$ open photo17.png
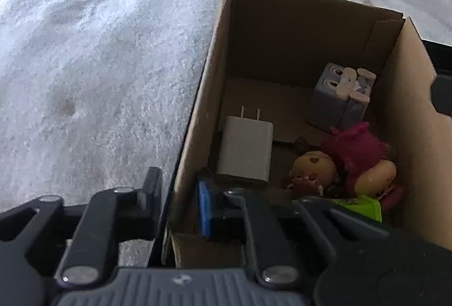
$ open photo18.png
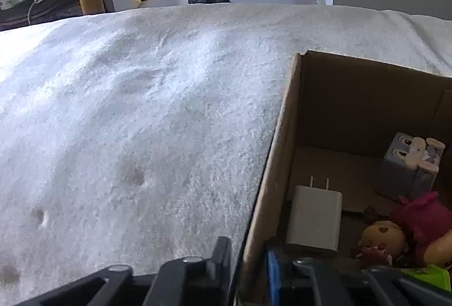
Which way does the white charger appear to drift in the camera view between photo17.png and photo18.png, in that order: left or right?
right
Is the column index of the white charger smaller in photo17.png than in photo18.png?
yes
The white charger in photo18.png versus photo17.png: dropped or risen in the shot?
dropped
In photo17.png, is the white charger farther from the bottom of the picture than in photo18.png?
yes
